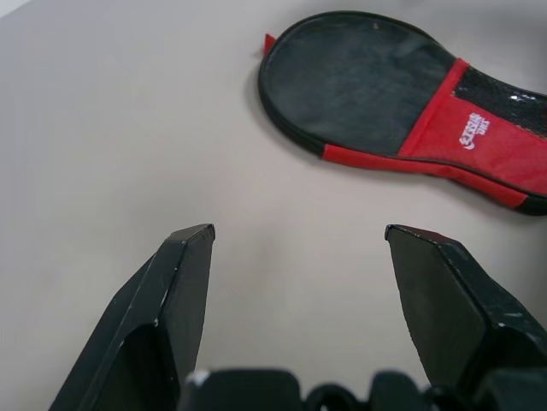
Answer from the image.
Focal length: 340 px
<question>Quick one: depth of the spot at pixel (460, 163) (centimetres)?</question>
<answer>25.1 cm</answer>
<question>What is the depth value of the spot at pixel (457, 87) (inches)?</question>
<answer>11.7 in</answer>
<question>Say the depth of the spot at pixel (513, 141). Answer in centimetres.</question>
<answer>26.4 cm</answer>
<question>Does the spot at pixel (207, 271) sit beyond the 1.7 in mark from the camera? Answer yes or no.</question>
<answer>yes</answer>
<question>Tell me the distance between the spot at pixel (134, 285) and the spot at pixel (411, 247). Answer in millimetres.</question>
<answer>67 mm</answer>
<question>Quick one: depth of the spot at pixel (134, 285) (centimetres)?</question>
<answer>6.6 cm</answer>
